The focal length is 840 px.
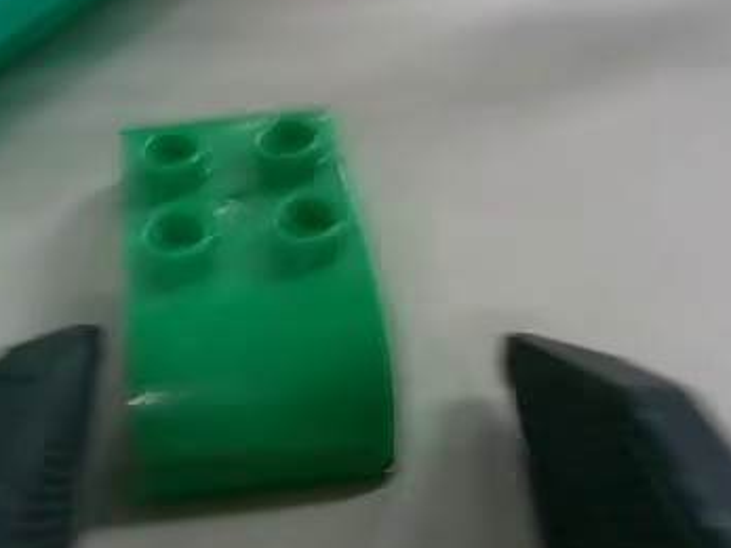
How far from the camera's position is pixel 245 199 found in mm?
116

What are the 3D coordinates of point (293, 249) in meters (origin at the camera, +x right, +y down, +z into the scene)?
(-0.009, -0.003, 0.106)

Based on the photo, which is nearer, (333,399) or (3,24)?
(333,399)

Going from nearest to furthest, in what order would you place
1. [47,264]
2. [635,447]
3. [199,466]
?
[635,447]
[199,466]
[47,264]

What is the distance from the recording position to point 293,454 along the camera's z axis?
0.100 meters

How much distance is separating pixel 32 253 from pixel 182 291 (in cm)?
3.8

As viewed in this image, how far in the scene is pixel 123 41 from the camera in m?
0.173

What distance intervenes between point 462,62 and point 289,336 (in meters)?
0.086

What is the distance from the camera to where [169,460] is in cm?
9.7

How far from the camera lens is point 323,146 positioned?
121mm

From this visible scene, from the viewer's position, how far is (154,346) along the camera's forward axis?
0.322 feet

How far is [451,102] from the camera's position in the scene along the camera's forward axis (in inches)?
6.17

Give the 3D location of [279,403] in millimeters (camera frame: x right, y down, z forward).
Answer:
(-11, 16, 98)

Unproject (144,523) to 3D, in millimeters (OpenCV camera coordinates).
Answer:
(-28, 31, 100)

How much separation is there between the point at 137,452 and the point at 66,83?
0.313ft

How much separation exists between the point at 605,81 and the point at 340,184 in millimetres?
69

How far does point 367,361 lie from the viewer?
0.100 m

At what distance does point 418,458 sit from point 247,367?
1.03 inches

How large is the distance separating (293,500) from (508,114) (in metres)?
0.084

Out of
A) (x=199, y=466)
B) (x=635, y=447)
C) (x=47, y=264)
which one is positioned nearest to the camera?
(x=635, y=447)

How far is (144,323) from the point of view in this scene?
100 millimetres

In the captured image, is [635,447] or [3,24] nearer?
[635,447]
